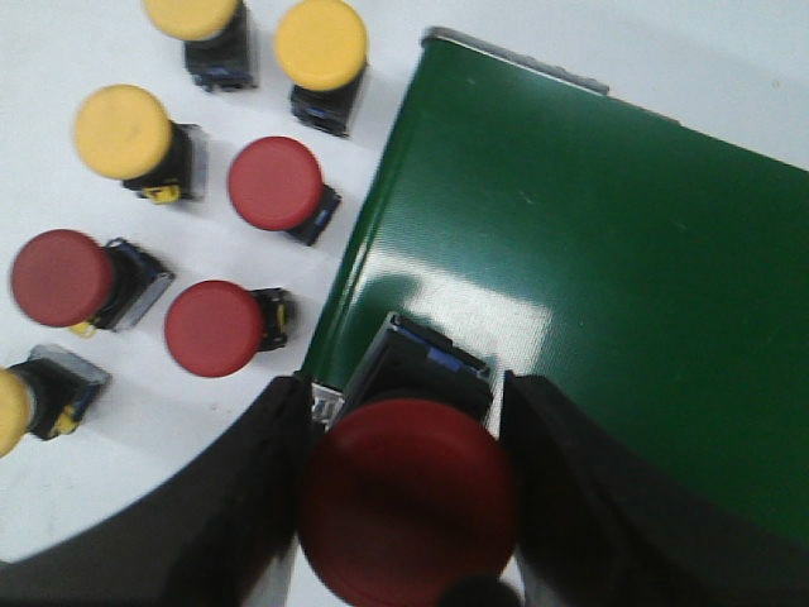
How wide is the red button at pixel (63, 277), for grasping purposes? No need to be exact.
37 mm

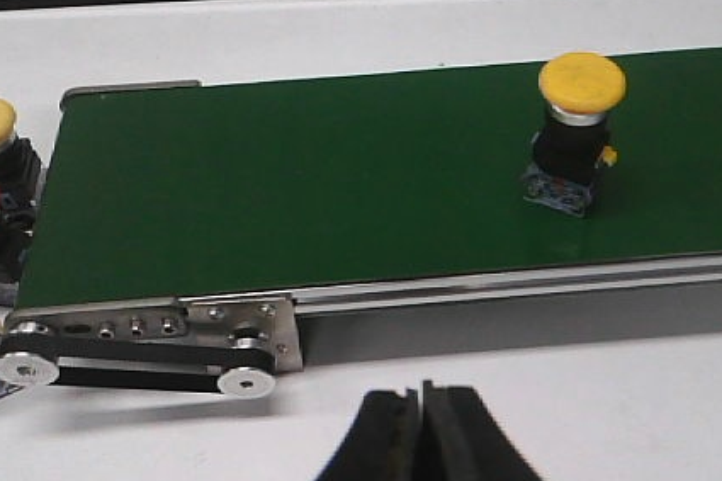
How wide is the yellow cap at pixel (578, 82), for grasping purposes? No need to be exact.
37 mm

